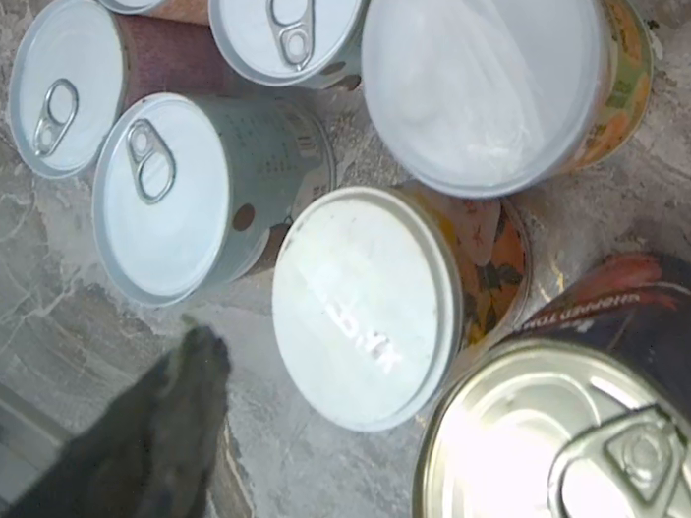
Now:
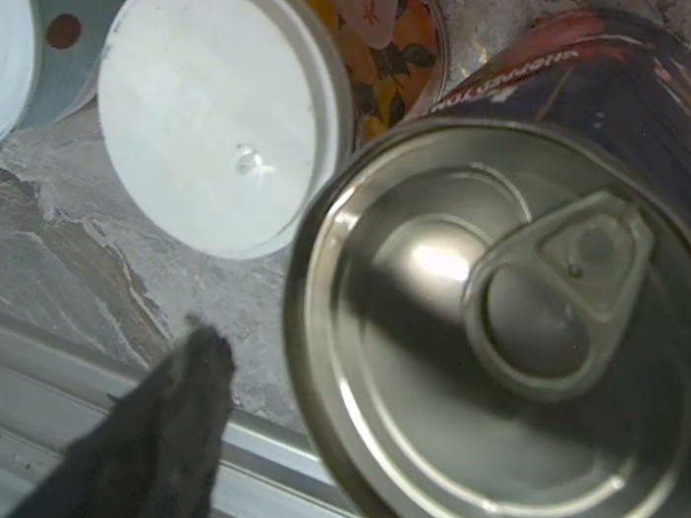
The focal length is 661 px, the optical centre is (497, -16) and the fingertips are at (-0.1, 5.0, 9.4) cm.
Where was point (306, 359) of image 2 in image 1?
[424, 516]
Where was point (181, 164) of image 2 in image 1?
[327, 343]
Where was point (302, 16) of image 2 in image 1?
[436, 238]
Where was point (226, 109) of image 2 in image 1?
[371, 304]
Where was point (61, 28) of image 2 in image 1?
[242, 214]
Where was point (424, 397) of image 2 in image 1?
out of view
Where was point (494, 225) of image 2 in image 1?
[572, 424]
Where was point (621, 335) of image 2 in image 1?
out of view
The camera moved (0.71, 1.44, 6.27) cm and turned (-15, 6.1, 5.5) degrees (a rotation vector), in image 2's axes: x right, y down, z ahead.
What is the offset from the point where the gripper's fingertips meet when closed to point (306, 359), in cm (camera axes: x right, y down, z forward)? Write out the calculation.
Same point in image 1: (424, 516)
Lens distortion: small
Corrected for the turn = (424, 516) rotated by (15, -6.1, -5.5) degrees = (405, 287)
Disparity in x = 405 - 306 = 99 px
Pixels from centre = 405 - 497 = -92 px
Depth = (focal length · move right - pixels from centre · move ahead) / disparity = (661 · 0.71 - (-92) · 6.27) / 99 = (469.31 - (-576.84)) / 99 = 1046.15 / 99 = 10.6 cm
Right of the camera ≈ -3.1 cm
Down from the camera ≈ 5.6 cm
From the fingertips = (right, down, depth) - fingertips = (-3.1, 5.6, 10.6) - (-0.1, 5.0, 9.4) = (-3.0, 0.6, 1.2) cm
Between the fingers? maybe
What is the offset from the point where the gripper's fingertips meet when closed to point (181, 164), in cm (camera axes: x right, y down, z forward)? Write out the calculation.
Same point in image 1: (327, 343)
Lens distortion: small
Corrected for the turn = (327, 343) rotated by (15, -6.1, -5.5) degrees = (296, 166)
Disparity in x = 296 - 181 = 115 px
Pixels from centre = 296 - 497 = -201 px
Depth = (focal length · move right - pixels from centre · move ahead) / disparity = (661 · 0.71 - (-201) · 6.27) / 115 = (469.31 - (-1260.27)) / 115 = 1729.58 / 115 = 15.0 cm
Right of the camera ≈ -7.1 cm
Down from the camera ≈ 3.8 cm
From the fingertips = (right, down, depth) - fingertips = (-7.1, 3.8, 15.0) - (-0.1, 5.0, 9.4) = (-7.0, -1.2, 5.6) cm
Between the fingers? no
